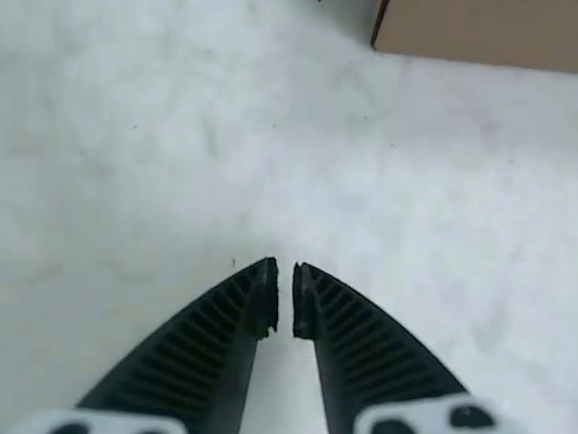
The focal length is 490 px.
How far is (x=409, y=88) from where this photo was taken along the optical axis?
0.173m

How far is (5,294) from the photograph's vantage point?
167 mm

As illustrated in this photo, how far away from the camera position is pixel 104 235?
0.552ft

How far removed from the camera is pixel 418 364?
9.3 centimetres

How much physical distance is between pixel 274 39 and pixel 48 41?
0.079 meters

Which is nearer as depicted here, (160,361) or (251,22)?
(160,361)

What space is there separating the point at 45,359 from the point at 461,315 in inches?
5.40

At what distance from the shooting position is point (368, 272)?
0.548 ft

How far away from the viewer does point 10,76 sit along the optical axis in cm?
17.4

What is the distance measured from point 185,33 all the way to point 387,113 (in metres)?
0.078

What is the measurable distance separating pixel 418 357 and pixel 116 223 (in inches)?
4.47

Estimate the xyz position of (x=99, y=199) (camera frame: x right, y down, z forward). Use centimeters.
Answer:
(-6.4, -0.6, 17.0)

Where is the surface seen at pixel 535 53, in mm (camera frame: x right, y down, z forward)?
(82, -55, 159)

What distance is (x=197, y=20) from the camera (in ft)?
0.578

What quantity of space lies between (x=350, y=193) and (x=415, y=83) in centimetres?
4.7

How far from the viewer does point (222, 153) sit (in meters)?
0.171

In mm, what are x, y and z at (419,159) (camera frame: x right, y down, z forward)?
(46, -20, 171)

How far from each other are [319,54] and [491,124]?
0.218 ft

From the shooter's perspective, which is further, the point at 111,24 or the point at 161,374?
the point at 111,24

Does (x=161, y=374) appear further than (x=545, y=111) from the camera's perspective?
No

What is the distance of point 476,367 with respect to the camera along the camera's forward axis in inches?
6.44
